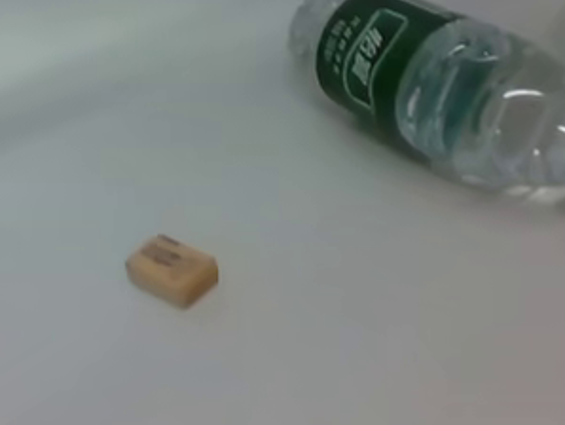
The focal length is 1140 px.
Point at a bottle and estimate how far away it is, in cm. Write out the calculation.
Location: (465, 95)
Opposite edges: (445, 176), (510, 34)
Apparent size = sqrt((510 - 445)^2 + (176 - 34)^2) = 156 px
Actual size ≈ 6.3 cm
Distance = focal length * actual size / apparent size = 1140 * 6.3 / 156 = 46.0 cm
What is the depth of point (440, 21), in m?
0.476
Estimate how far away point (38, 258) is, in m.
0.506
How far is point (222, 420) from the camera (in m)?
0.400
